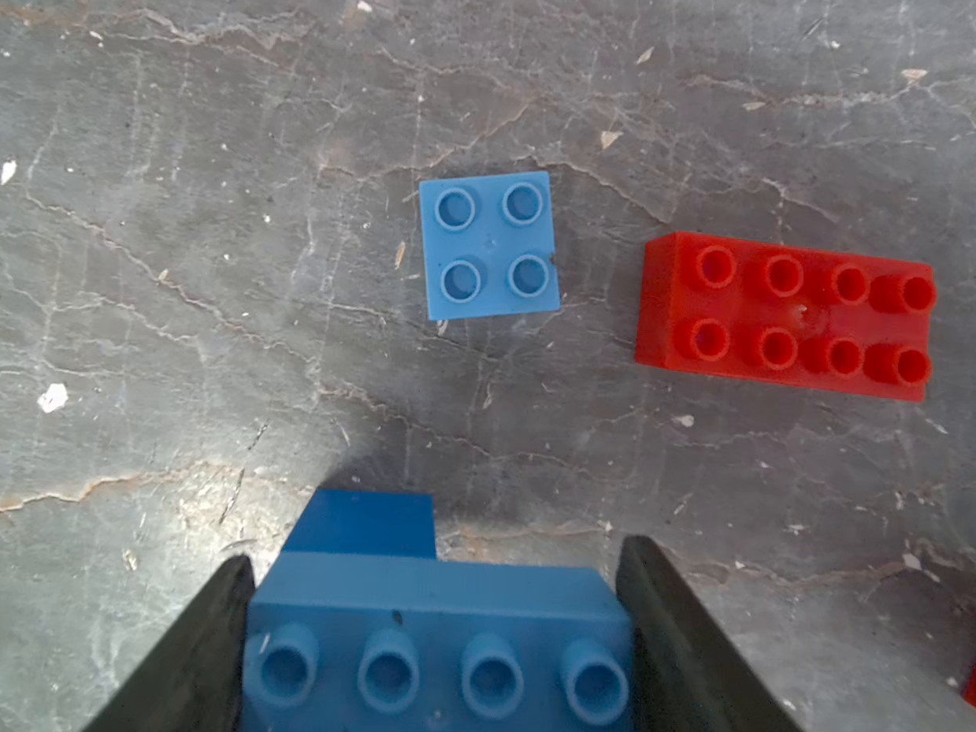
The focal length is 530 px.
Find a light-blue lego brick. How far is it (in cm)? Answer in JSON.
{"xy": [484, 217], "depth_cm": 12.7}
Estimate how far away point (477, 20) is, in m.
0.149
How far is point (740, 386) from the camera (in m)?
0.147
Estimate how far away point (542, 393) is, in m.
0.146
